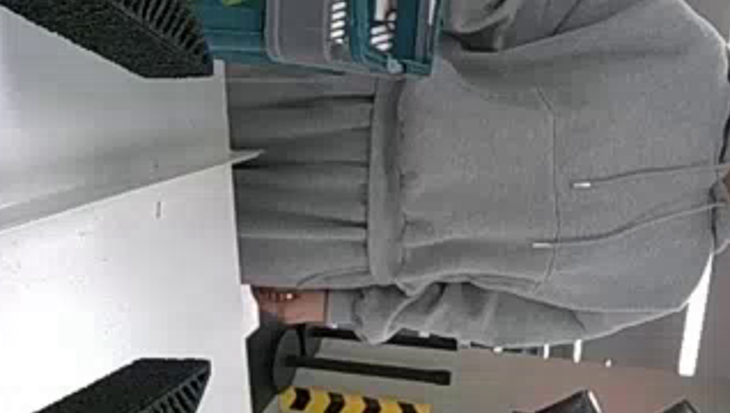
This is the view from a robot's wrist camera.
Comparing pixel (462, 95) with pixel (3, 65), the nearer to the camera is pixel (3, 65).
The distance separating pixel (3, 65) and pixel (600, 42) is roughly 59 cm.
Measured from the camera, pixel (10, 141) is 37 cm away.
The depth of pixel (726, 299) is 325 cm.
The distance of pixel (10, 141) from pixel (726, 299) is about 404 cm.
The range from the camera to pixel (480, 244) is 64 cm.
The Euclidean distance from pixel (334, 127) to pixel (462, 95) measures 17 cm.
